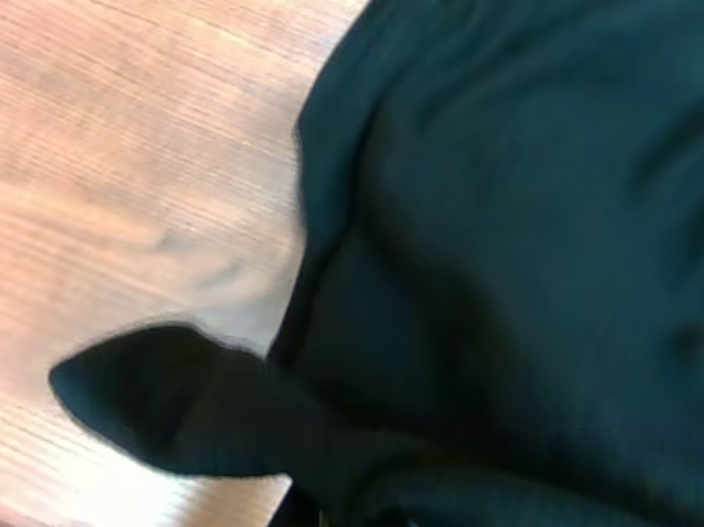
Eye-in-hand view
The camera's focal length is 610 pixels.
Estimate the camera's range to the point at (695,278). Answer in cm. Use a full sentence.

The z-distance from the camera to the point at (695,278) is 30.8 cm.

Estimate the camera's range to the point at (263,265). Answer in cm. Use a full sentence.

The z-distance from the camera to the point at (263,265) is 31.9 cm.

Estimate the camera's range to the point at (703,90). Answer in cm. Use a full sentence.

The z-distance from the camera to the point at (703,90) is 30.0 cm.

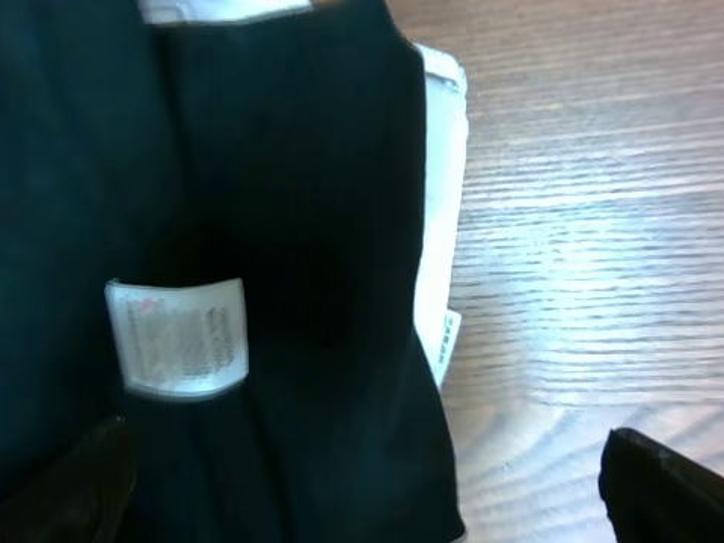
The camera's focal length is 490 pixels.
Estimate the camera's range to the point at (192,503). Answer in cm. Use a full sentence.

The z-distance from the camera to the point at (192,503) is 12.4 cm.

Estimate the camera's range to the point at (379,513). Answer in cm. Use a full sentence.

The z-distance from the camera to the point at (379,513) is 13.8 cm.

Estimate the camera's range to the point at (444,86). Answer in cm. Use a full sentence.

The z-distance from the camera to the point at (444,86) is 17.0 cm.

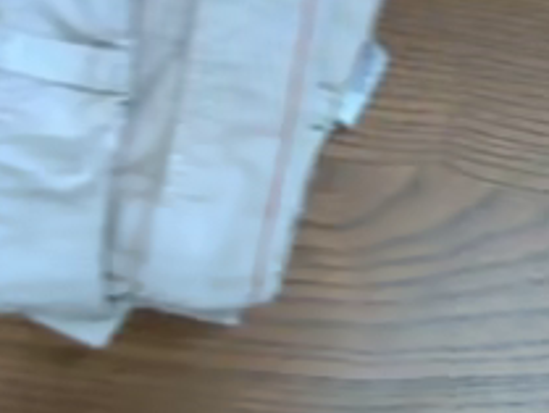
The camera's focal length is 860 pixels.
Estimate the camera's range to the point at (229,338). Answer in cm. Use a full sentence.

The z-distance from the camera to the point at (229,338) is 31.9 cm.

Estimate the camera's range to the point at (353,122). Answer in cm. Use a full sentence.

The z-distance from the camera to the point at (353,122) is 33.6 cm.

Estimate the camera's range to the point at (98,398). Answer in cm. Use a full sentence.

The z-distance from the camera to the point at (98,398) is 31.7 cm.

